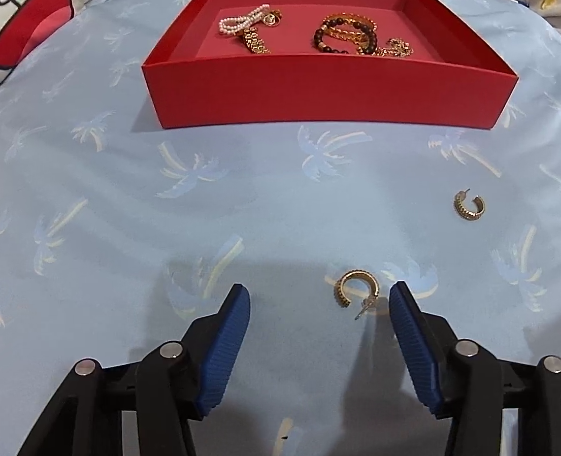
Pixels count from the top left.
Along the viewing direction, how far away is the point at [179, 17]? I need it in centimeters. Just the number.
19.3
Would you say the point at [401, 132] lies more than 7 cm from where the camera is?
yes
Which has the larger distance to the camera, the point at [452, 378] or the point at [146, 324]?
point at [146, 324]
